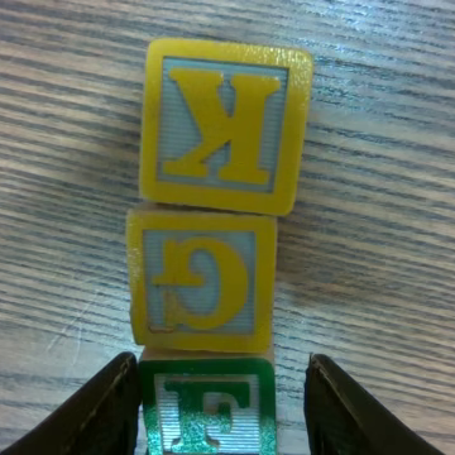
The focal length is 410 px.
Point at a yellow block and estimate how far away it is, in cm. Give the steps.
Pixel: (200, 252)
Edge pixels: (128, 276), (274, 285)
Apparent span = √((274 − 128)² + (285 − 276)²) = 146 px
Actual span ≈ 2.9 cm
Distance = focal length × actual span ÷ apparent span = 410 × 2.9 ÷ 146 = 8.1 cm
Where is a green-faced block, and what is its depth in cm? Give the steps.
Pixel: (207, 396)
Edge pixels: (142, 408), (275, 405)
Apparent span = √((275 − 142)² + (408 − 405)²) = 133 px
Actual span ≈ 2.9 cm
Distance = focal length × actual span ÷ apparent span = 410 × 2.9 ÷ 133 = 8.9 cm
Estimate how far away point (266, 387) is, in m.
0.086
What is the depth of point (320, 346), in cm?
11.8
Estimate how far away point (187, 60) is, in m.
0.073
